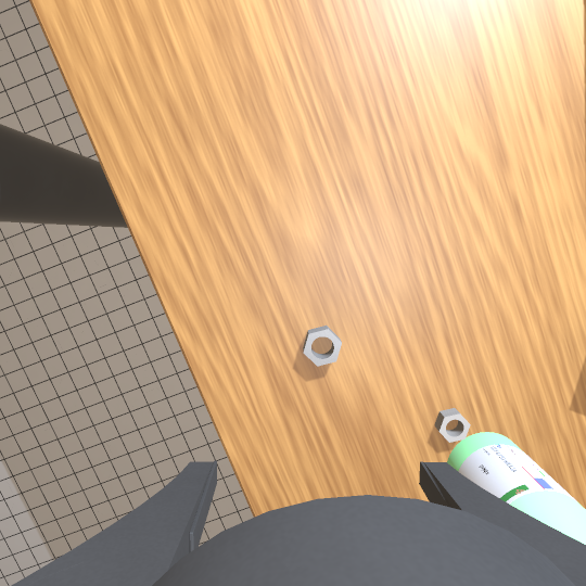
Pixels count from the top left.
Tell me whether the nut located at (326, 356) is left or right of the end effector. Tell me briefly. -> Right.
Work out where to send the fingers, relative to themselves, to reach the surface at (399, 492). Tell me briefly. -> I'd say 2.4 inches right, 3.3 inches down and 5.0 inches forward.
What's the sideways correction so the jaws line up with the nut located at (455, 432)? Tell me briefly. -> 3.6 inches right.
